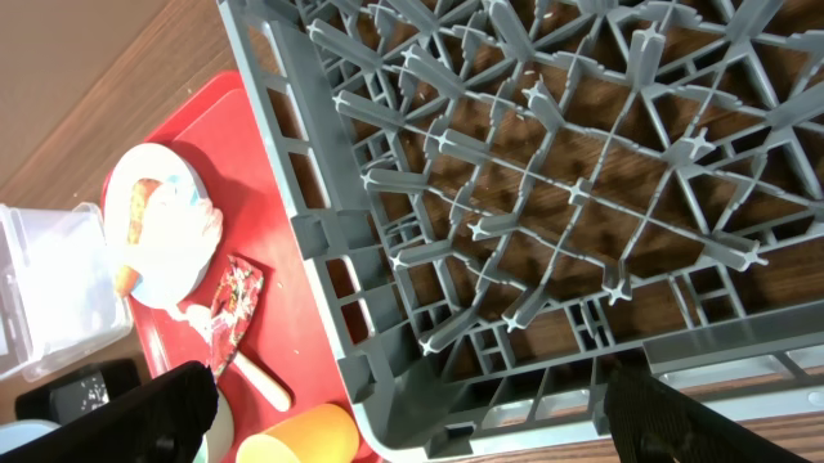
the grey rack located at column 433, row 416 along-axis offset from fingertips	12.8 centimeters
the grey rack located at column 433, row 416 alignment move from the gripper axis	1.6 centimeters to the right and 15.6 centimeters down
